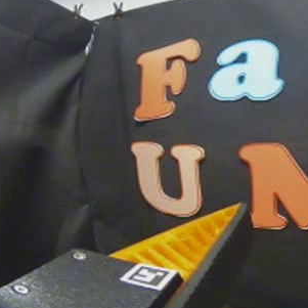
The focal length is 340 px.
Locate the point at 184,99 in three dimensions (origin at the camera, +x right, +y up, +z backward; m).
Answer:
(0.092, 0.184, -1.004)

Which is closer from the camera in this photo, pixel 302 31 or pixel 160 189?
pixel 302 31

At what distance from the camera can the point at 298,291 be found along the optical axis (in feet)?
2.445

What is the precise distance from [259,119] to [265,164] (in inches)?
5.40

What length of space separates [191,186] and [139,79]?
1.513ft

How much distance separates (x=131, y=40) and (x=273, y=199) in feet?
2.735

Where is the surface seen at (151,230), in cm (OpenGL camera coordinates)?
(-2.8, -28.1, -109.5)

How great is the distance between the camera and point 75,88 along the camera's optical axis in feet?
4.487

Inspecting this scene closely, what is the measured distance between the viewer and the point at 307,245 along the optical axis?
0.733 m

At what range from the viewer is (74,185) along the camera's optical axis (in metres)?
1.337

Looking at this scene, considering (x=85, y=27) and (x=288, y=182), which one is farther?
(x=85, y=27)

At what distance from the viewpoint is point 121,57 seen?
1238 millimetres

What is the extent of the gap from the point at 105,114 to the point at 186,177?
46.4 centimetres

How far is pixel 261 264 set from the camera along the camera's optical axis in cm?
81.1

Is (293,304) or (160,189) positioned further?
(160,189)

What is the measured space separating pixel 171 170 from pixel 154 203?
0.139 meters

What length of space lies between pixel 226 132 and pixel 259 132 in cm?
9.7

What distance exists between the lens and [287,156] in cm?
77.2

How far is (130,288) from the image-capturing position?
94mm

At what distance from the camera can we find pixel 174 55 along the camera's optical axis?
1.061 meters

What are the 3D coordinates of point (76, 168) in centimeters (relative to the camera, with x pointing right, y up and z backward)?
(-32.5, -7.5, -134.3)
